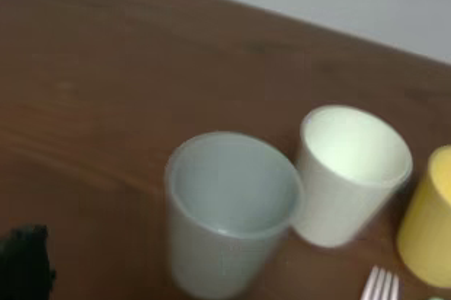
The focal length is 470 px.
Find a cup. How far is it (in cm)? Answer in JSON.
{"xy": [230, 176], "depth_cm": 31.6}
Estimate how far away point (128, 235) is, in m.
0.32
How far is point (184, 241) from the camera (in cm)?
26.2
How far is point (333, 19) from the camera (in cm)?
62.7
